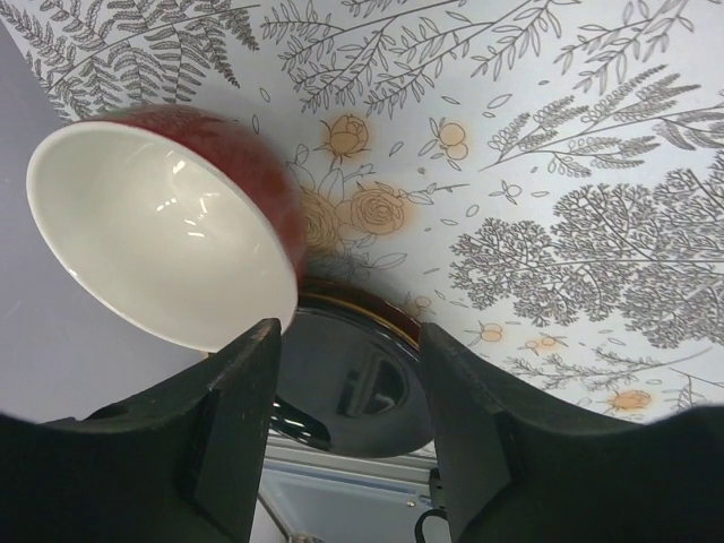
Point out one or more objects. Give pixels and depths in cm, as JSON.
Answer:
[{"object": "dark plate", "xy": [351, 384], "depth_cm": 27.6}, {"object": "dark red bowl", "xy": [170, 243], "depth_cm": 22.9}]

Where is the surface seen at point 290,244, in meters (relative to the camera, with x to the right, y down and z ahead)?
(-0.024, -0.012, 0.170)

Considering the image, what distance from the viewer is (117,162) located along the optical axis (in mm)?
191

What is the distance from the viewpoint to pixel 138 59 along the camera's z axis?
195 mm

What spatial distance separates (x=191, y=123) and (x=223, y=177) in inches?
1.23

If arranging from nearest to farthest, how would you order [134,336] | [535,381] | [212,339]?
[212,339] < [535,381] < [134,336]

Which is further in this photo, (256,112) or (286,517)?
(286,517)

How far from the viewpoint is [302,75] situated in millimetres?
181

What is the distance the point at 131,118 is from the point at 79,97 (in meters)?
0.095

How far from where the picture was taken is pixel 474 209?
7.92 inches

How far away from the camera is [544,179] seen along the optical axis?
7.22 inches

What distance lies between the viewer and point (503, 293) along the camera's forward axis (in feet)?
0.751

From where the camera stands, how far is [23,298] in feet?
0.802

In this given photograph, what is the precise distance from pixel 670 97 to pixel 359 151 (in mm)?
117

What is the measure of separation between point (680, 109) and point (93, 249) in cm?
24.5

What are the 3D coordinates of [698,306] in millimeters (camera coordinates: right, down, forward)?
(161, 14, 204)

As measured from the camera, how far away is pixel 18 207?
236 mm

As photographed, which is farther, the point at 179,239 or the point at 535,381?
the point at 535,381
